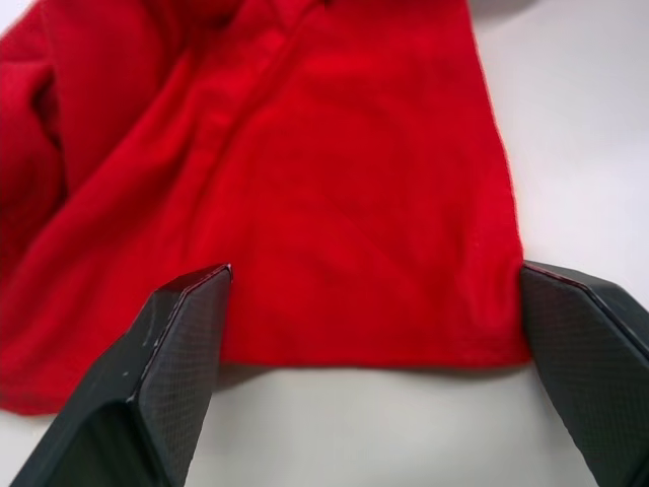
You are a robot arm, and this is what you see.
I want to know how far the spot at (519, 426) is from the camera.
a. 90 mm b. 393 mm c. 188 mm
Answer:
a. 90 mm
I want to know how far the spot at (144, 362) is from the camera.
a. 128 mm b. 60 mm c. 274 mm d. 28 mm
Answer:
b. 60 mm
I want to know how far the spot at (333, 94) is from the camera.
a. 125 mm b. 59 mm
Answer:
a. 125 mm
I want to know how far the spot at (301, 270) is from the camera.
a. 446 mm b. 217 mm c. 106 mm d. 51 mm
Answer:
c. 106 mm
I want to know how far the spot at (550, 289) is from the camera.
a. 54 mm b. 80 mm
Answer:
b. 80 mm
I want to know how far the spot at (263, 253) is from the camera.
a. 179 mm b. 110 mm
Answer:
b. 110 mm
